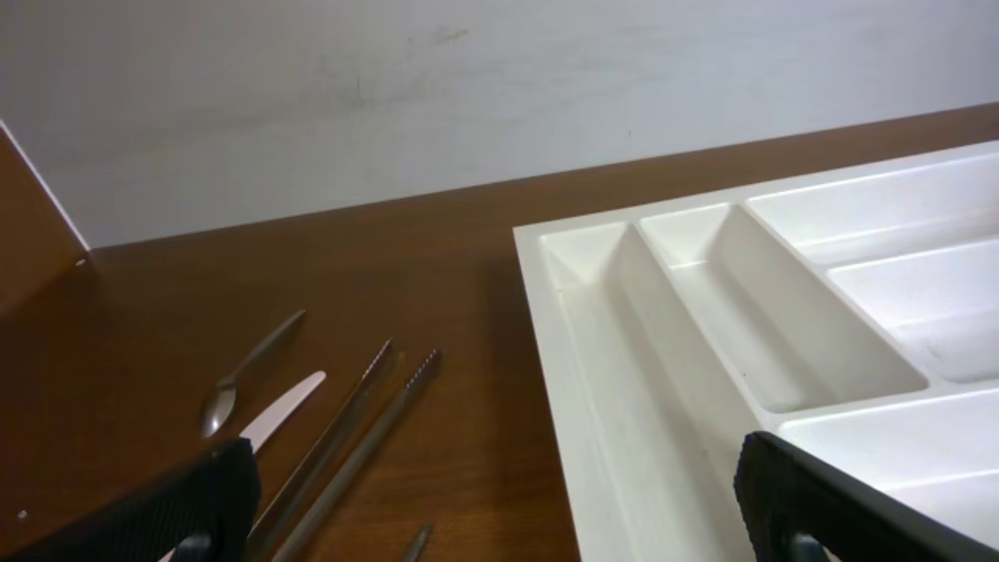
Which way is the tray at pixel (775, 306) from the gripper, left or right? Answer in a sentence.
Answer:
For the tray, it's right.
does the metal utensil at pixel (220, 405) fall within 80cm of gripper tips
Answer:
Yes.
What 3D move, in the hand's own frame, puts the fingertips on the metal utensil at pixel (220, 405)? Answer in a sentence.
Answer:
Move 19.9cm to the left, 16.2cm down and 21.0cm forward.
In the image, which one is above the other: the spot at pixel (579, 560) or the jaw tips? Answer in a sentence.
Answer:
In the image, the jaw tips are above the spot at pixel (579, 560).
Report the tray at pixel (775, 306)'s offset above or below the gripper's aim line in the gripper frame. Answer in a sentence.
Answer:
For the arm to point straight at the tray at pixel (775, 306), its up/down shift in gripper coordinates is 9.8cm down.
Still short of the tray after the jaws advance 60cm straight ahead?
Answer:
No.
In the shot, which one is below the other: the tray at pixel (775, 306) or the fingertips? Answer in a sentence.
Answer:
In the shot, the fingertips are below the tray at pixel (775, 306).
